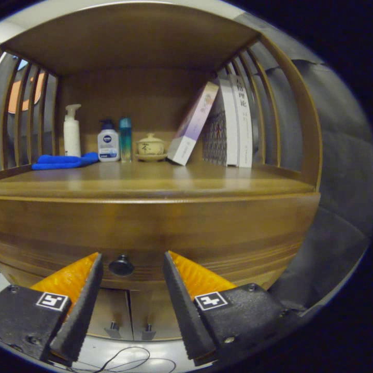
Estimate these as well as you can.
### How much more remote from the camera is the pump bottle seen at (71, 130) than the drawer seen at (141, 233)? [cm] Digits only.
20.0

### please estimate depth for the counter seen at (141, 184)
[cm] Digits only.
17.7

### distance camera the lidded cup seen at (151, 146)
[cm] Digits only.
40.5

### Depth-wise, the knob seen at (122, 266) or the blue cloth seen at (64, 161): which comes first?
knob

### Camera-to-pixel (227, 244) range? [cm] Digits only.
17.3

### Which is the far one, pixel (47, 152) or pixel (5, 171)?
pixel (47, 152)

